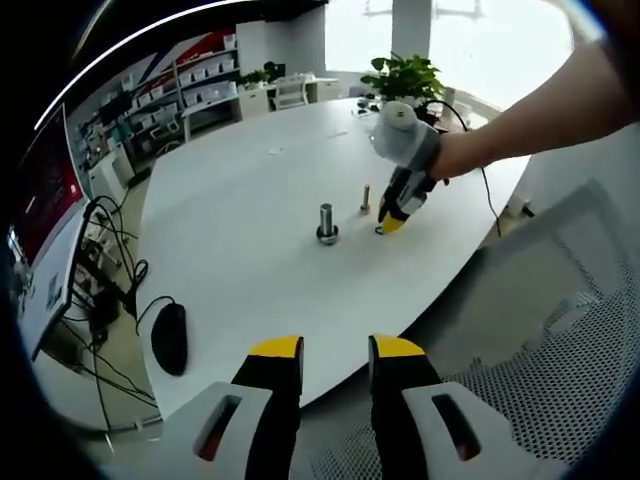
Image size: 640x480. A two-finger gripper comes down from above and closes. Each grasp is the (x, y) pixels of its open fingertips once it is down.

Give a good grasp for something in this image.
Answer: [[315, 230], [337, 215]]

